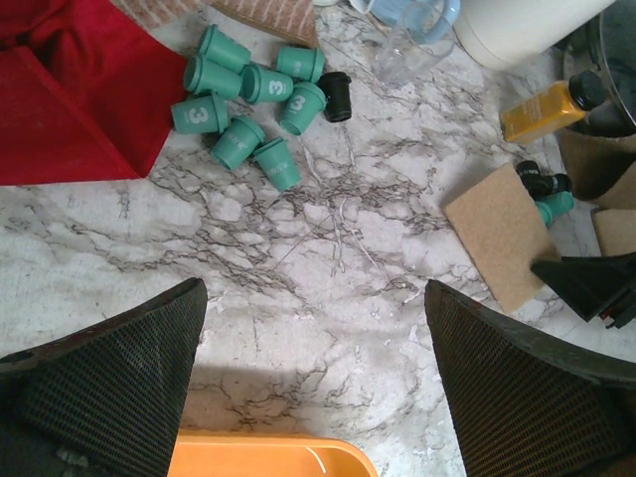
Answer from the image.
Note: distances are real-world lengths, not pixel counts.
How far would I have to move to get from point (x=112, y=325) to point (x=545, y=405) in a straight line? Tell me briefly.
About 9.6 cm apart.
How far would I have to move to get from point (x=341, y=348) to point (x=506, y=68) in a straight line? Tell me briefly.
About 42.7 cm apart.
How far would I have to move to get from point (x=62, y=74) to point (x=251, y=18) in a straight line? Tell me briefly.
About 18.1 cm apart.
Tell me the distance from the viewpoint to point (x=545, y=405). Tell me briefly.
Close to 7.0 cm.
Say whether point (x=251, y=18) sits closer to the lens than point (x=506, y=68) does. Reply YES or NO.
YES
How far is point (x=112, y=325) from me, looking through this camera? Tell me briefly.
Somewhere near 9.6 cm.
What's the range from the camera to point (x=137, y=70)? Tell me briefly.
Roughly 33.0 cm from the viewpoint.
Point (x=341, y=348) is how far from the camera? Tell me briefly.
36.2 cm from the camera.
